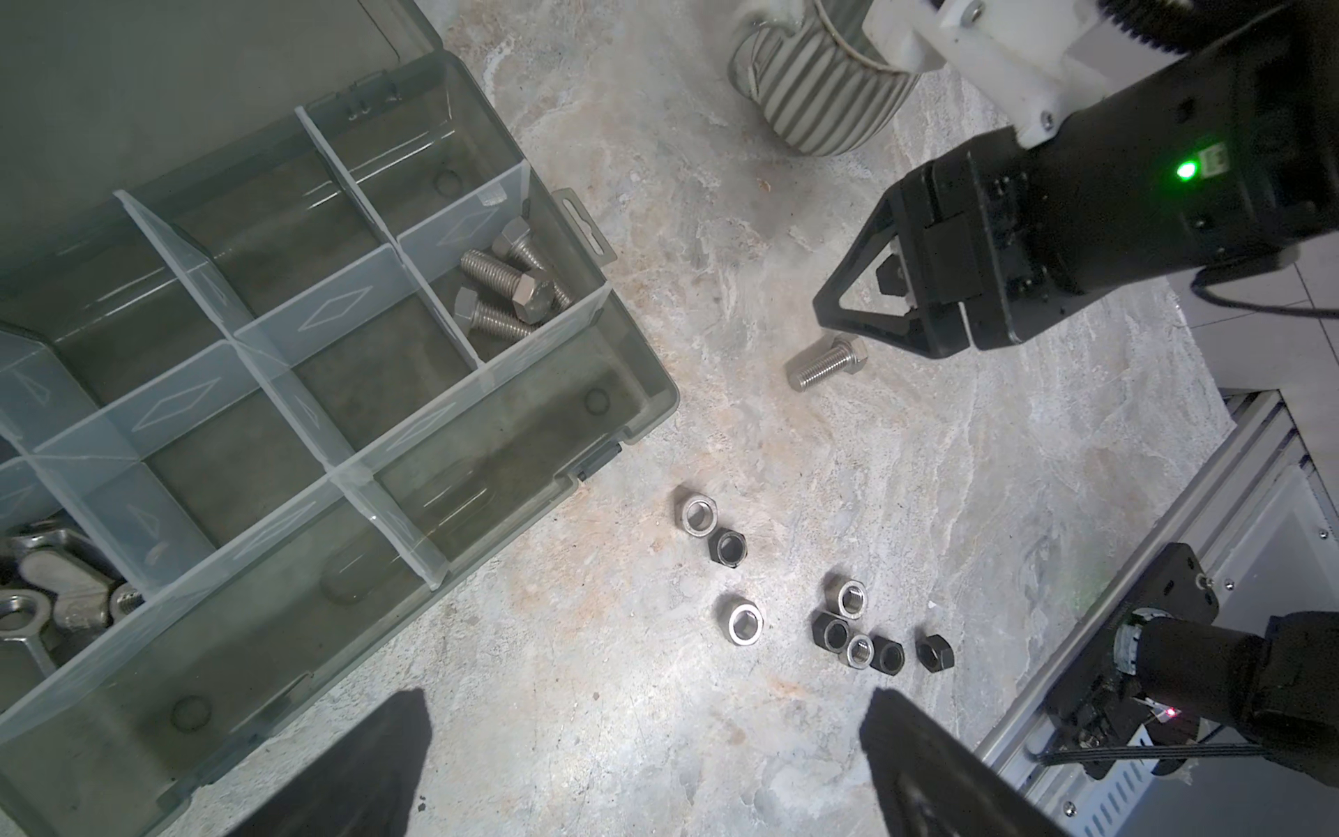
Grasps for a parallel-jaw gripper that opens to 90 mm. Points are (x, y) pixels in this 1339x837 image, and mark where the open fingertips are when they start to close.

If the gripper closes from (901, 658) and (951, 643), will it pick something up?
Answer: Yes

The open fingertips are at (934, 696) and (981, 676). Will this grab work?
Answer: No

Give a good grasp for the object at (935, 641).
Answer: [[891, 640], [959, 657]]

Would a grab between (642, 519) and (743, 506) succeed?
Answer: Yes

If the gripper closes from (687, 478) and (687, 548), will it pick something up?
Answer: Yes

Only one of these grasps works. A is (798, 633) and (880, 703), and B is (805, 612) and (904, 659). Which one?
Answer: B

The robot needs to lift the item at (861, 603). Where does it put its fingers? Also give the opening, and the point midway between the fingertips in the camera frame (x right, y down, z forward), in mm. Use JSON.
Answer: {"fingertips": [[819, 671], [867, 618]], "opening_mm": 49, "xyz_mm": [132, 127, 316]}

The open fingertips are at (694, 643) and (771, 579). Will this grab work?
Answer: Yes

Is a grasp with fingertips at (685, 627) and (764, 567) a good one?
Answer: No

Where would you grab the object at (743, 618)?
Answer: [[720, 658], [755, 582]]

